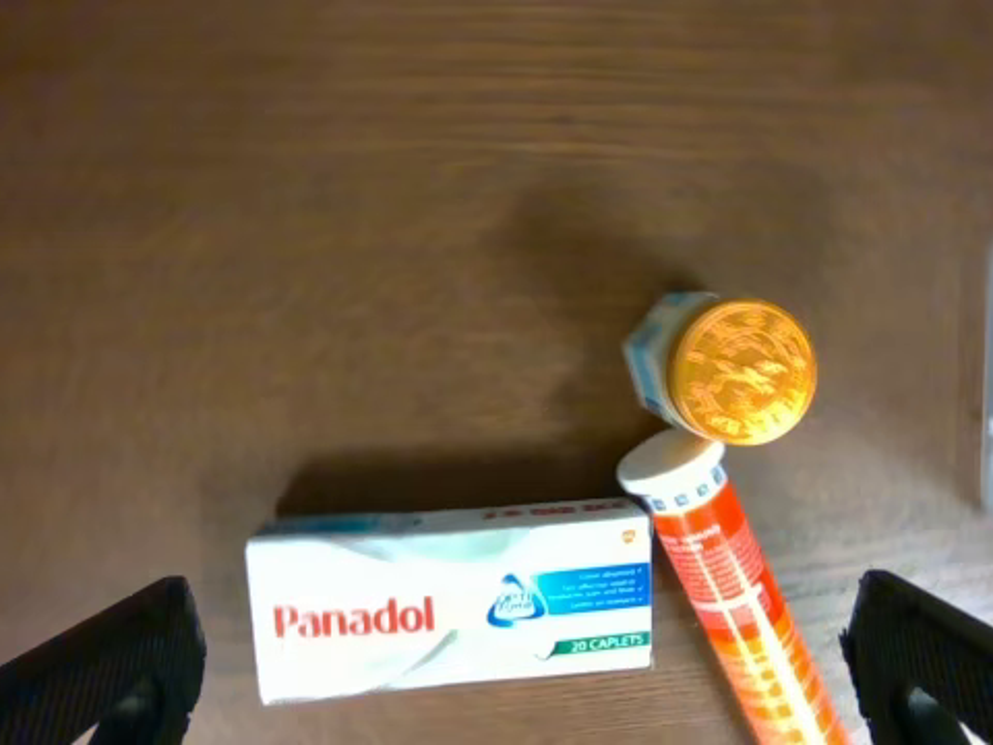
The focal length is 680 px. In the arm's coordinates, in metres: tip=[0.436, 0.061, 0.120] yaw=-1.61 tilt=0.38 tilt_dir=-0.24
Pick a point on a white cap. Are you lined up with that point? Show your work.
White cap: pixel (675, 458)
Where the gripper would land: (494, 440)
Gap right in the image ≈ 0.055 m
Gap up in the image ≈ -0.001 m
Image right, in the arm's axes = (cos(yaw), sin(yaw)) = (cos(-1.61), sin(-1.61)) = (-0.039, -0.999)
Image up, in the arm's axes = (-sin(yaw), cos(yaw)) = (0.999, -0.039)
Move = gap right * image right + gap up * image up = 0.055 * (-0.039, -0.999) + (-0.001) * (0.999, -0.039) = (-0.003, -0.055) m
Goal = tip + move = (0.436, 0.061) + (-0.003, -0.055) = (0.433, 0.006) m
Distance to move = sqrt((-0.003)^2 + (-0.055)^2) = 0.055 m
Lined up (within 0.02 m)? 0.055 >= 0.02, so no
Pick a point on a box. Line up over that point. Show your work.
Box: pixel (454, 597)
Where the gripper would land: (494, 440)
Gap right in the image ≈ -0.012 m
Gap up in the image ≈ -0.043 m
Image right, in the arm's axes = (cos(yaw), sin(yaw)) = (cos(-1.61), sin(-1.61)) = (-0.039, -0.999)
Image up, in the arm's axes = (-sin(yaw), cos(yaw)) = (0.999, -0.039)
Move = gap right * image right + gap up * image up = -0.012 * (-0.039, -0.999) + (-0.043) * (0.999, -0.039) = (-0.042, 0.014) m
Goal = tip + move = (0.436, 0.061) + (-0.042, 0.014) = (0.394, 0.075) m
Distance to move = sqrt((-0.042)^2 + 0.014^2) = 0.044 m
Lined up before moving (within 0.02 m)? 0.044 >= 0.02, so no
